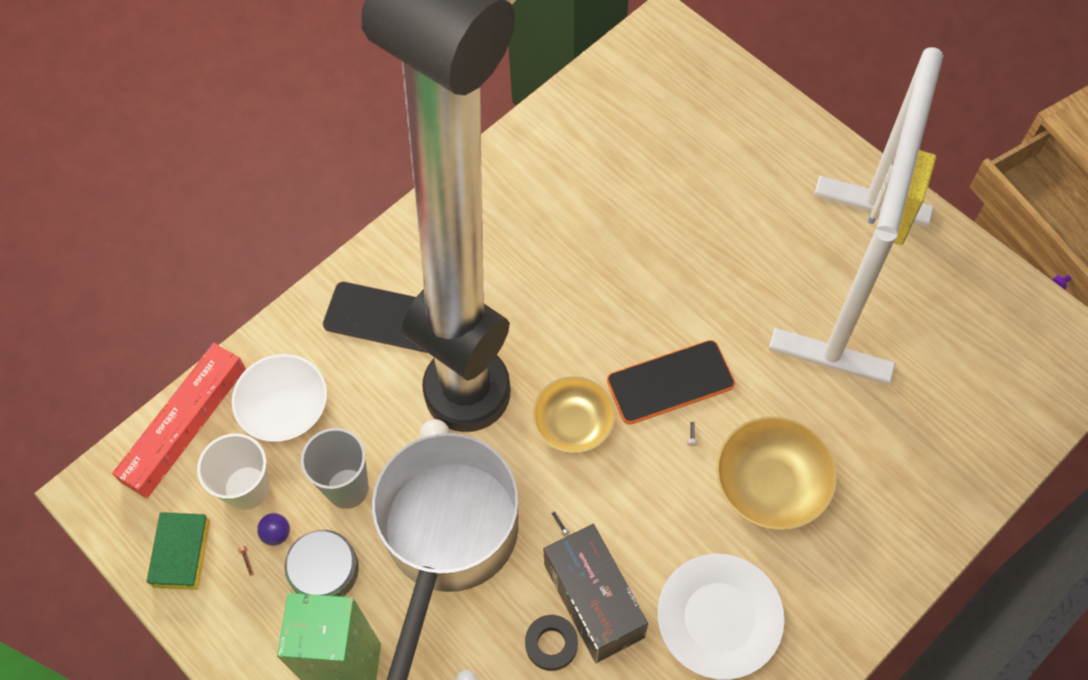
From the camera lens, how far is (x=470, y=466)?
1584 millimetres

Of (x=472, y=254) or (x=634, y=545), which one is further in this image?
(x=634, y=545)

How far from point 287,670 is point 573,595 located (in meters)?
0.351

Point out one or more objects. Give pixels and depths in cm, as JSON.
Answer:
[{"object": "plate", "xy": [721, 616], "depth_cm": 149.7}, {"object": "sponge", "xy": [178, 551], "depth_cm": 152.1}]

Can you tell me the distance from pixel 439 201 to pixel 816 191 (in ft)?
2.401

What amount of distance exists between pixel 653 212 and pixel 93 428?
4.545 feet

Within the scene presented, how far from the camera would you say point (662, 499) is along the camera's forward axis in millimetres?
1566

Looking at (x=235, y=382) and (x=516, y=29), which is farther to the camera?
(x=516, y=29)

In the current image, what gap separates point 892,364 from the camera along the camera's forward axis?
1.627 m

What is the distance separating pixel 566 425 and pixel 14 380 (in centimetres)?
150.6

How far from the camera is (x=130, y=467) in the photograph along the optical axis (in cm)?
155.6

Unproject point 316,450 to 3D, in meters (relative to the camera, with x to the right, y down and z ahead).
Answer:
(-0.272, 0.132, 1.512)

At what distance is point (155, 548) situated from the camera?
59.97 inches

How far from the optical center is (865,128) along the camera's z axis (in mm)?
2845

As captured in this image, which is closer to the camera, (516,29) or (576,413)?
(576,413)

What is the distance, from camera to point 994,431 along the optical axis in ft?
5.240

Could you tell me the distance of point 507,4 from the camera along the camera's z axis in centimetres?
100.9

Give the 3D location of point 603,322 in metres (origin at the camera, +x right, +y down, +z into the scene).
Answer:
(0.079, -0.023, 1.674)
